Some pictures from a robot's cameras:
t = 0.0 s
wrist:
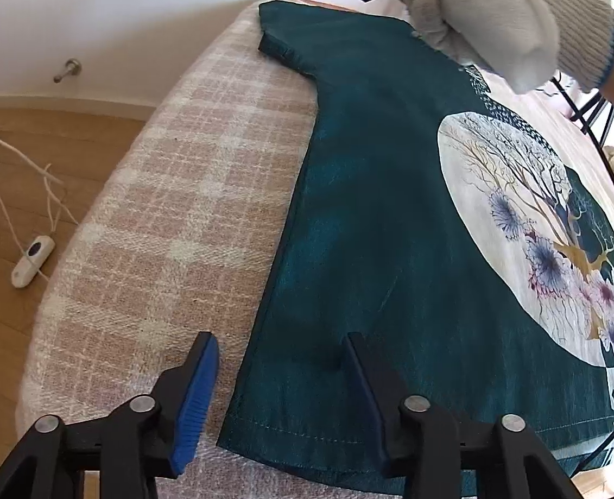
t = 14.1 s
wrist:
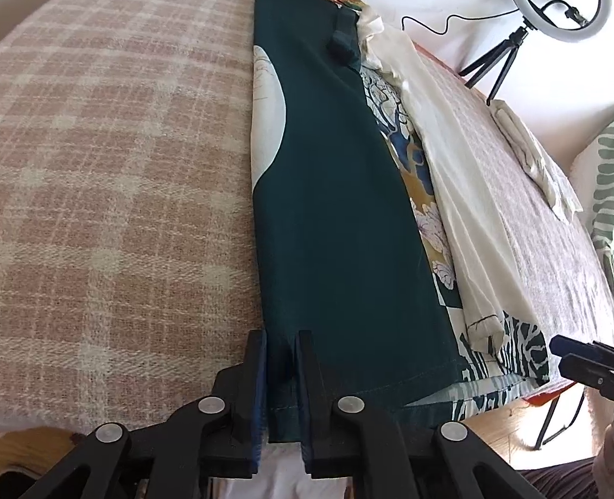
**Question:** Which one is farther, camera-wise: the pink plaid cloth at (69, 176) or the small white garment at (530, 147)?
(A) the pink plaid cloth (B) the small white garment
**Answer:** (B)

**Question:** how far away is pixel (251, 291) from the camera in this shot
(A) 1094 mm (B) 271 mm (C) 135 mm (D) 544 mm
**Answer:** (C)

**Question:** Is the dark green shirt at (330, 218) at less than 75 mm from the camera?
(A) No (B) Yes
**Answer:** (A)

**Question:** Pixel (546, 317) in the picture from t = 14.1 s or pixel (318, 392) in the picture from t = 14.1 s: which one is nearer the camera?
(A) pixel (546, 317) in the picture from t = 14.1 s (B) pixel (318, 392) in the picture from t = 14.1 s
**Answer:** (B)

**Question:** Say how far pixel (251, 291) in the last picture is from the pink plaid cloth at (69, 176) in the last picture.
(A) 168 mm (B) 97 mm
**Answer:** (B)

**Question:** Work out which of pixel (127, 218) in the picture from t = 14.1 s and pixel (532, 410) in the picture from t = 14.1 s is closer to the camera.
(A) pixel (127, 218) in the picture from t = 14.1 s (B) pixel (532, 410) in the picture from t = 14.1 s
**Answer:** (A)

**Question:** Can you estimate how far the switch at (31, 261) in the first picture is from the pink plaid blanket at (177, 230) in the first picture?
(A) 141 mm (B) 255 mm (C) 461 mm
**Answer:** (C)

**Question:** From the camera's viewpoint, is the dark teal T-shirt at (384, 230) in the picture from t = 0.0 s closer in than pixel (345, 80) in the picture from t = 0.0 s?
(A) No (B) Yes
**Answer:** (B)

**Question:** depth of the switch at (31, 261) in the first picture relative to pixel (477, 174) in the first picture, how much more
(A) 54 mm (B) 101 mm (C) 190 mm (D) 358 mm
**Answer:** (C)

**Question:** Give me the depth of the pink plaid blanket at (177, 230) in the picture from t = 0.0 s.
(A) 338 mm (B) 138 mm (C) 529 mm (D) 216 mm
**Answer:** (B)

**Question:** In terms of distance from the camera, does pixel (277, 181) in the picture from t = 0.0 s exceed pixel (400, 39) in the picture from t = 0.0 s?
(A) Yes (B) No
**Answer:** (B)

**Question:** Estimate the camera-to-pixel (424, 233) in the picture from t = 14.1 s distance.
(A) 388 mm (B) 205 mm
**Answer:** (B)

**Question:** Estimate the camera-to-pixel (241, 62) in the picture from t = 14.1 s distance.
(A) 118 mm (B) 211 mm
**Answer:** (B)

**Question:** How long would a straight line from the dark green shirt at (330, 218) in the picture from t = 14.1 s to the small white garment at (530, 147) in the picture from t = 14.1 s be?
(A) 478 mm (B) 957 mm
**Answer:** (A)

